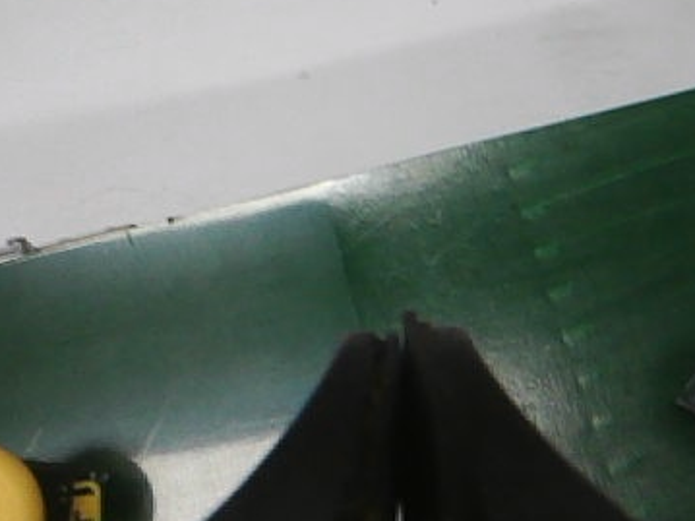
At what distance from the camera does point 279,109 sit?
1.328 feet

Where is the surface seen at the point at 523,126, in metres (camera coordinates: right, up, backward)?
(0.077, 0.059, -0.412)

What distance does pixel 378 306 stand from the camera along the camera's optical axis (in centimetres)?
31.7

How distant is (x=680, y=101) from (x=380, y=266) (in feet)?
0.401

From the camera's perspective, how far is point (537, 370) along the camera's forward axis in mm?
312

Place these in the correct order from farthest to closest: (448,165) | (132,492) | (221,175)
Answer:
(221,175) > (448,165) > (132,492)

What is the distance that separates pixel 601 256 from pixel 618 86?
0.419 ft

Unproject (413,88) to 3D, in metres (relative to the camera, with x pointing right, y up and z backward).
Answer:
(0.029, 0.076, -0.413)

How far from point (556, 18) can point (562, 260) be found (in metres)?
0.151

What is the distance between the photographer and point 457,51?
16.43 inches

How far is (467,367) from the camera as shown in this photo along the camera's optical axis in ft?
0.335

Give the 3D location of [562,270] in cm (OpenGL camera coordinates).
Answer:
(7.2, -0.3, -31.9)

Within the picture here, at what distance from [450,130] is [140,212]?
0.135 m

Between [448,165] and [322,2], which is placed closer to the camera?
[448,165]

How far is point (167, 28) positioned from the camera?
412 mm

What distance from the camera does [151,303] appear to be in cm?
31.5

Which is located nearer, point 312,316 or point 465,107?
point 312,316

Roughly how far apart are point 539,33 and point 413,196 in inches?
5.53

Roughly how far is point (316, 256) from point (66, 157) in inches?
5.33

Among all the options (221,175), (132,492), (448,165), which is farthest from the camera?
(221,175)

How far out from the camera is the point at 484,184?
0.325 meters

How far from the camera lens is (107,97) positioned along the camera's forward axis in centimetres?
40.3
